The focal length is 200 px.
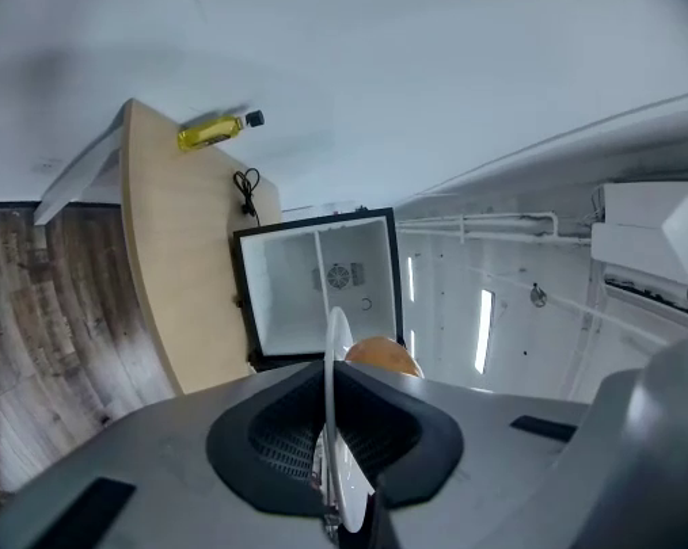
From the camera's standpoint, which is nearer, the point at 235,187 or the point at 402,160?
the point at 235,187

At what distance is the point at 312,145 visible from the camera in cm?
63.5

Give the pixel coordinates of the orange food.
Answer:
[380,354]

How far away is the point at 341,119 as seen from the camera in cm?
48.4

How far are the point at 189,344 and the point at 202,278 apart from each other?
5.99 inches

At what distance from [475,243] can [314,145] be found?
3327 millimetres

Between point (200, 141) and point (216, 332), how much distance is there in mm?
445

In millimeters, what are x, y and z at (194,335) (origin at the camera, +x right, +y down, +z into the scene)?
(-303, 131, 352)

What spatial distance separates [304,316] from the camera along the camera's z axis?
0.76m

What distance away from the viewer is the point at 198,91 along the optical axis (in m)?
0.24

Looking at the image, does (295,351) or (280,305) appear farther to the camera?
(280,305)

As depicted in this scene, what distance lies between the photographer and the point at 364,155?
812 mm

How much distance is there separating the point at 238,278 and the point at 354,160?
72.4 cm

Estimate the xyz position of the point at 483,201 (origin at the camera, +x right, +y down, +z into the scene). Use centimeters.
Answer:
(191.0, -95.9, 243.3)

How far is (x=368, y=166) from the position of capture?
99.0cm

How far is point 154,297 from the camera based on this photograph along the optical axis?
261 mm

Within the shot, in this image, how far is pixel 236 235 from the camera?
0.52m

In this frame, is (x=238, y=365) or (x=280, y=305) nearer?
(x=238, y=365)
